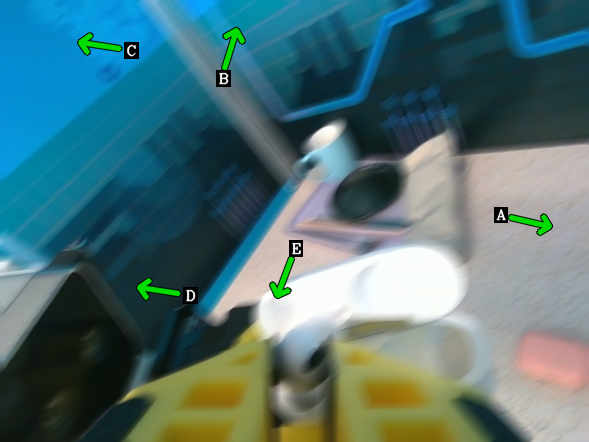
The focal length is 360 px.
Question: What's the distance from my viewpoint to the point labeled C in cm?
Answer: 62.4

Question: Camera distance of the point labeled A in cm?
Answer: 44.4

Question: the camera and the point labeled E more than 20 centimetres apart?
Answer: no

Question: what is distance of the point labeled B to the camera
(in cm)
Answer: 69.0

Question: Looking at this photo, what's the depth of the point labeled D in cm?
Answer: 70.6

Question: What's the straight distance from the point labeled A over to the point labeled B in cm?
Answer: 62.2

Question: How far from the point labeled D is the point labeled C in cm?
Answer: 45.5

